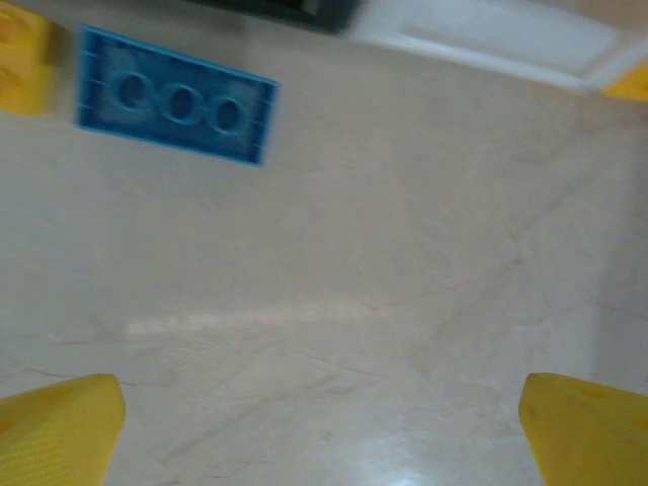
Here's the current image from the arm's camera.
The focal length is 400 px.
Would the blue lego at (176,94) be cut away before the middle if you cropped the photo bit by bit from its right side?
No
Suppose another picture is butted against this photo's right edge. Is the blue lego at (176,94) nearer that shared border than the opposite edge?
No
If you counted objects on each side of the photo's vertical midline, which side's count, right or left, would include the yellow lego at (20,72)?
Left
